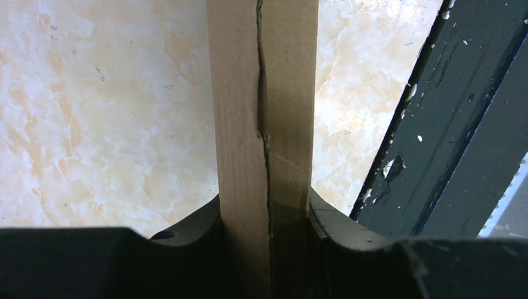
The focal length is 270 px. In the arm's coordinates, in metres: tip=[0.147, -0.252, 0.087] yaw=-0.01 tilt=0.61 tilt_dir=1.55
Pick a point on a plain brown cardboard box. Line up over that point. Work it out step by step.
Plain brown cardboard box: at (263, 30)
Spot straight below the gripper: (268, 184)
Offset right in the image: about -0.003 m
Offset up in the image: about 0.069 m
Image right, in the arm's axes = (cos(yaw), sin(yaw)) = (cos(-0.01), sin(-0.01)) = (1.000, -0.010)
Image up, in the arm's axes = (-sin(yaw), cos(yaw)) = (0.010, 1.000)
Move = offset right * image right + offset up * image up = -0.003 * (1.000, -0.010) + 0.069 * (0.010, 1.000) = (-0.002, 0.069) m
New position = tip + move = (0.147, -0.252) + (-0.002, 0.069) = (0.145, -0.183) m
Length of the move = sqrt((-0.002)^2 + 0.069^2) = 0.069 m
Lined up already (within 0.02 m)? 0.069 >= 0.02, so no
